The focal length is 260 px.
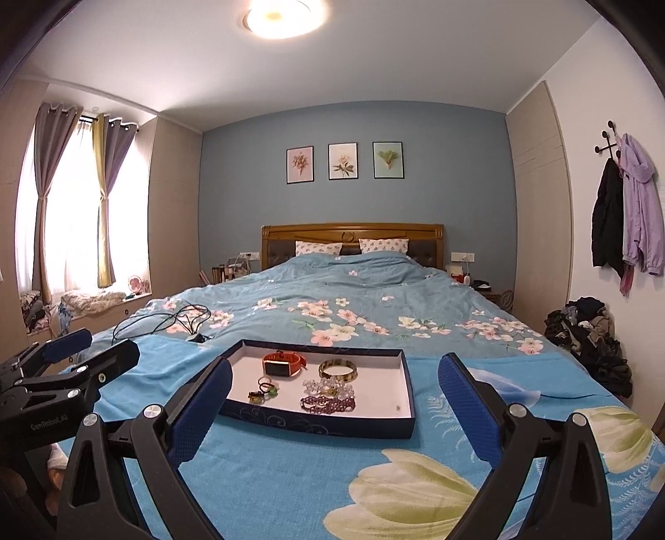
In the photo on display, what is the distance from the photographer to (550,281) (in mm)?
1535

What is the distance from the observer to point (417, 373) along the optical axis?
0.38 m

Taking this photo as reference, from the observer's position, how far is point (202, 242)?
9.092 ft

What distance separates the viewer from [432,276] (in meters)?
1.77

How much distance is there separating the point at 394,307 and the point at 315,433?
0.91m

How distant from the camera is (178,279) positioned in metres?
2.46

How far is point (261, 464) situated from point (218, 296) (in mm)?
1176

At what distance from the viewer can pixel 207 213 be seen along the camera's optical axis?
8.827ft

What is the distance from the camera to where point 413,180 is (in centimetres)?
222.0

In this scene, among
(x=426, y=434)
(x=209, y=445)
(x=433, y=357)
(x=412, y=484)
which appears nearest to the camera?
(x=412, y=484)

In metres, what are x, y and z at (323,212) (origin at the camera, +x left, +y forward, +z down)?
(0.106, 2.444, -0.746)

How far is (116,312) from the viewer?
5.326 feet

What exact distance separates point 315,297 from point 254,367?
0.67m

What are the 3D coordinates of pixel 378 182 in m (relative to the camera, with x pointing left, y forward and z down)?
(-0.424, 2.291, -1.008)

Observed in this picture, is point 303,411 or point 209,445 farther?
point 303,411

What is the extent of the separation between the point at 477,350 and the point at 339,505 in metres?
0.60

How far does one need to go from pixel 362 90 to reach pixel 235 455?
2.72m

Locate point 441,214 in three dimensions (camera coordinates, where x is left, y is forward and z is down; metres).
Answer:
(-1.034, 2.232, -0.699)

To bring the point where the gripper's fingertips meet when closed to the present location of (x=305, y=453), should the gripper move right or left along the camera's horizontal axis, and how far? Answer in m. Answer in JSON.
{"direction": "left", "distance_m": 0.031}

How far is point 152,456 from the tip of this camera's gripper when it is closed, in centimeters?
10.0

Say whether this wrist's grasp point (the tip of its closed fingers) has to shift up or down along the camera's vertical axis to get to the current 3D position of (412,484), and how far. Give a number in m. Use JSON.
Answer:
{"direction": "down", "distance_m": 0.145}

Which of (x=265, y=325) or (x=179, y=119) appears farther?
(x=179, y=119)

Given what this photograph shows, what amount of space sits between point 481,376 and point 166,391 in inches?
19.53

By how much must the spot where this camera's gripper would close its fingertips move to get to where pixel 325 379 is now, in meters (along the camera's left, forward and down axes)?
(0.014, 0.237, 0.101)

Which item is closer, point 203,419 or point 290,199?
point 203,419

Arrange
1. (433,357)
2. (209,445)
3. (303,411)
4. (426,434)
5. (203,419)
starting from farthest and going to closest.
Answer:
(433,357) > (303,411) > (426,434) > (209,445) > (203,419)

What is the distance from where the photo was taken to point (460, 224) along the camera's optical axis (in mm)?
2211
